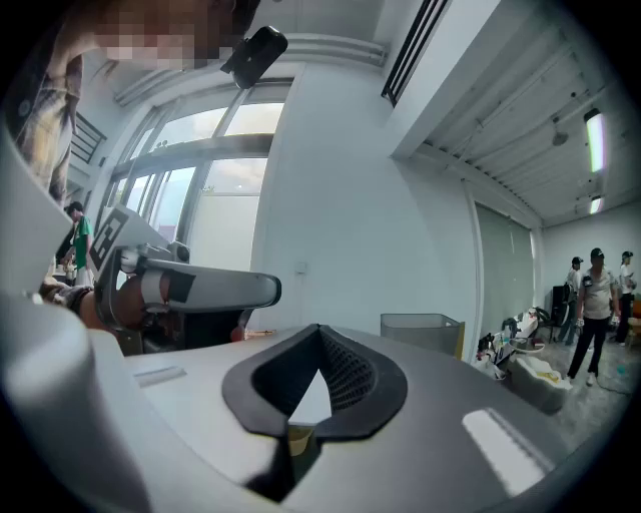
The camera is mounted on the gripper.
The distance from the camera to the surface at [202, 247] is 1.37 meters.
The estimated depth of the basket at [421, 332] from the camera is 0.53 meters.
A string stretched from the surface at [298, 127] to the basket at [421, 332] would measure 1.87 meters.
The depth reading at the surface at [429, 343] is 0.51 meters.
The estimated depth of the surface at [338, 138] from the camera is 1.28 meters.
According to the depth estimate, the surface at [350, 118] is 1.34 meters from the camera.
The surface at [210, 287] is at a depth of 0.08 meters.
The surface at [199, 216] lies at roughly 1.40 meters from the camera.
